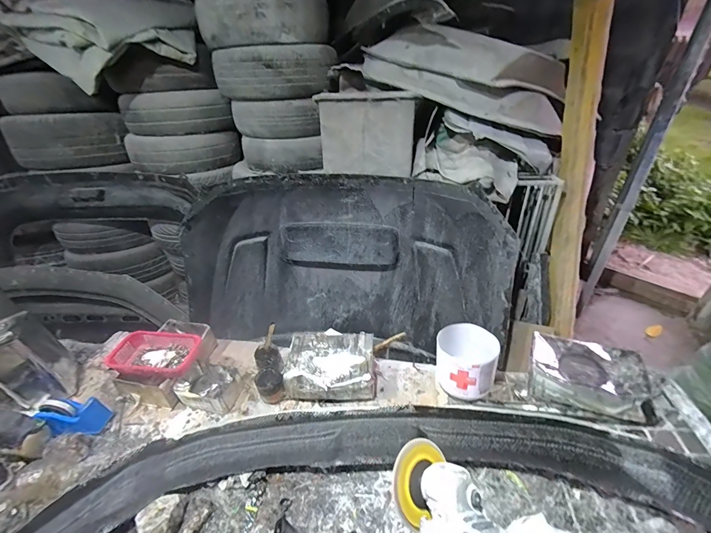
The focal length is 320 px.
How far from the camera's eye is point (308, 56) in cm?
145.9

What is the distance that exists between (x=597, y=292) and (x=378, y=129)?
2085mm

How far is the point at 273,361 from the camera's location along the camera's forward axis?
38.22 inches

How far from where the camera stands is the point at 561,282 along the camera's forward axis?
1.55 m

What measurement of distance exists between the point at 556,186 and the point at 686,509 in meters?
1.25

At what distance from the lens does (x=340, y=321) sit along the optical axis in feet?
5.84

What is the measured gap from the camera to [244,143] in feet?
5.80

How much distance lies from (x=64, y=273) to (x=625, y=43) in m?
3.78

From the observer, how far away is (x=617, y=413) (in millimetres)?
733

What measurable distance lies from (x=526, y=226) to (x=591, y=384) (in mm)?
1021

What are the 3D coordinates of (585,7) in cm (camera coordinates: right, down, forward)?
(100.7, -113.5, 138.7)

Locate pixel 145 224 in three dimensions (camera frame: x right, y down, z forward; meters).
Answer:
(-1.513, -0.303, 2.275)

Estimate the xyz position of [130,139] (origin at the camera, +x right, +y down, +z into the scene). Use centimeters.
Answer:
(-138.0, -77.6, 193.8)

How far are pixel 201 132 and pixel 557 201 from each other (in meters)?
1.94

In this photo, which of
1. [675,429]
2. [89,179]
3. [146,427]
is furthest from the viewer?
[89,179]

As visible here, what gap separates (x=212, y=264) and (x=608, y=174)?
2596 mm

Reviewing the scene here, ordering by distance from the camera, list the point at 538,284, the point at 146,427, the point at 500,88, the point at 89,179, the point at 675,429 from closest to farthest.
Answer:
the point at 675,429 → the point at 146,427 → the point at 500,88 → the point at 538,284 → the point at 89,179

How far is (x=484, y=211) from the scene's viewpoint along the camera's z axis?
4.506 feet

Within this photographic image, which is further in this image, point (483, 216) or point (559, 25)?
point (559, 25)

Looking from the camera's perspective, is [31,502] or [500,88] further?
[500,88]

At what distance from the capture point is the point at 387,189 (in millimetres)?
1474

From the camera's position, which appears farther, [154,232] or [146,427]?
[154,232]

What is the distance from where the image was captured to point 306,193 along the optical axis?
1572 mm
